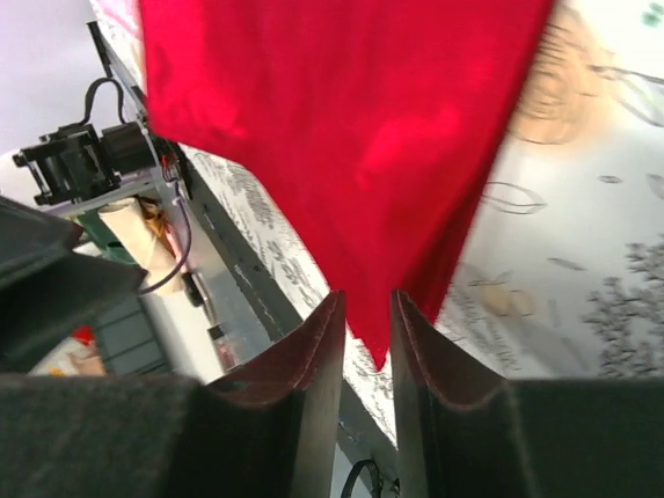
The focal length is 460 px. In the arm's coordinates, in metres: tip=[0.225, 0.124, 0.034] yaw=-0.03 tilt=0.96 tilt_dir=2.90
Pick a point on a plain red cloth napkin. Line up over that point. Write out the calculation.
Plain red cloth napkin: at (359, 81)
Going straight down, the gripper lands at: (424, 271)
Error right in the picture ≈ -0.037 m
Error up in the picture ≈ 0.056 m
Picture right, in the arm's axes = (cos(yaw), sin(yaw)) = (cos(-0.03), sin(-0.03)) = (1.000, -0.030)
Picture up, in the arm's axes = (-sin(yaw), cos(yaw)) = (0.030, 1.000)
Move = error right × picture right + error up × picture up = -0.037 × (1.000, -0.030) + 0.056 × (0.030, 1.000) = (-0.035, 0.057) m
New position = tip + move = (0.225, 0.124) + (-0.035, 0.057) = (0.190, 0.181) m
Distance to move = √((-0.035)² + 0.057²) = 0.067 m
Lined up already (within 0.02 m)? 0.067 ≥ 0.02, so no
